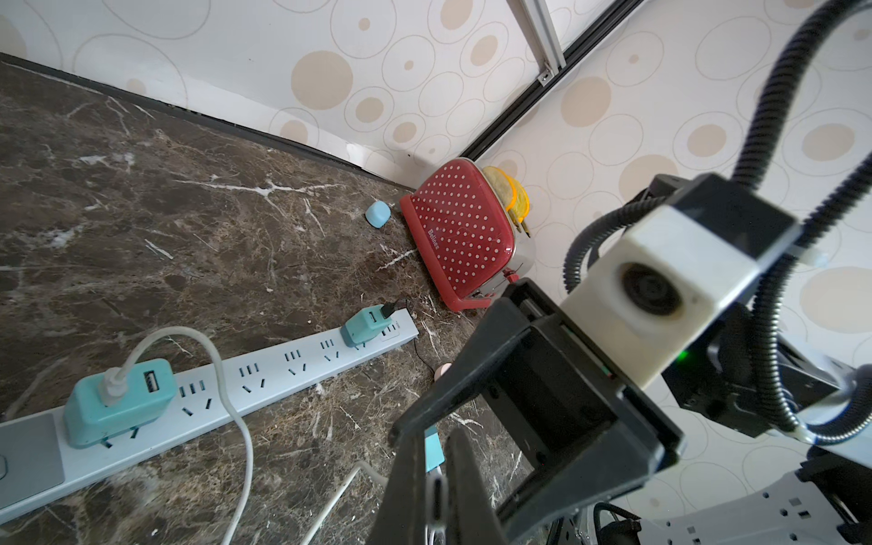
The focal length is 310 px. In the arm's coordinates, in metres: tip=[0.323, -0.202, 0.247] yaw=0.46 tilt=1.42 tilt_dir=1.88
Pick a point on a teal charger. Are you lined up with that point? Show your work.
Teal charger: pixel (117, 401)
Going straight down, the gripper lands: below the image
Gap right in the image ~ -0.084 m
Gap up in the image ~ 0.042 m
Image right, in the arm's axes = (cos(yaw), sin(yaw)) = (cos(0.46), sin(0.46)) = (0.896, 0.444)
Image up, in the arm's axes = (-sin(yaw), cos(yaw)) = (-0.444, 0.896)
Move = gap right * image right + gap up * image up = -0.084 * (0.896, 0.444) + 0.042 * (-0.444, 0.896) = (-0.094, 0.000) m
Goal = tip + move = (0.323, -0.202) + (-0.094, 0.000) = (0.229, -0.202) m
Distance to move = sqrt((-0.094)**2 + 0.000**2) = 0.094 m
Lined up (within 0.02 m)? 0.094 >= 0.02, so no
